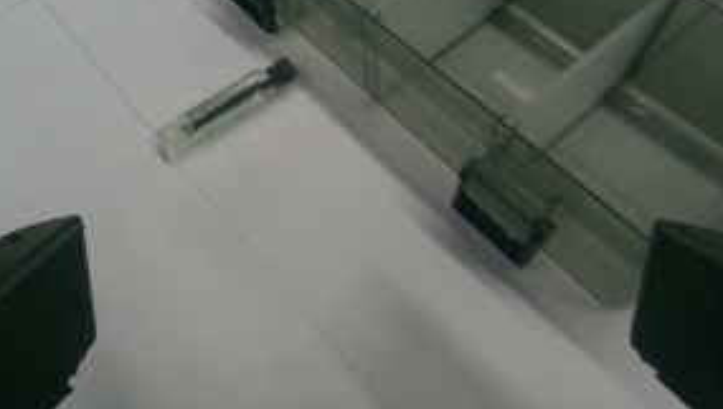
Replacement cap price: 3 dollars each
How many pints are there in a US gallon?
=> 8 pints
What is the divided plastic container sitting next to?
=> It is next to a small glass vial with a black cap.
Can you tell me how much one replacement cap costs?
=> One replacement cap costs 3 dollars.
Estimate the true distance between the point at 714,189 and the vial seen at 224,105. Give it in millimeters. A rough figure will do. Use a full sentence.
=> The Euclidean distance from the point at 714,189 to the vial seen at 224,105 measures 151 mm.
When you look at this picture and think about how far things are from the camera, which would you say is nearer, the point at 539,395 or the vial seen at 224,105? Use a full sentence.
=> Of the point at 539,395 and the vial seen at 224,105, the shallower in depth is the point at 539,395.
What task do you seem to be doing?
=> I seem to be about to pick up the small vial, perhaps to put it in the compartment box.
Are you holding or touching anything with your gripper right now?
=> No, my gripper is open and isn't holding or touching anything.
